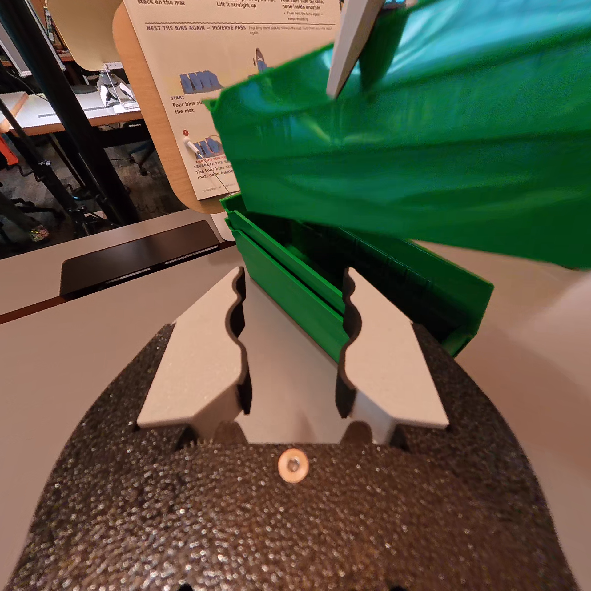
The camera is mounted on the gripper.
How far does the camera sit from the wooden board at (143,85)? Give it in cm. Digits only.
29.4
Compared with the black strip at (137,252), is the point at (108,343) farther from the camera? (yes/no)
No
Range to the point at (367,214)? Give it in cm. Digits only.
16.9
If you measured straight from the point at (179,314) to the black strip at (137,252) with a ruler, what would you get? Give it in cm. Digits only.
18.5
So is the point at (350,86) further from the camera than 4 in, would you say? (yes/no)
Yes
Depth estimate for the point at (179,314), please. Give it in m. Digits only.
0.351
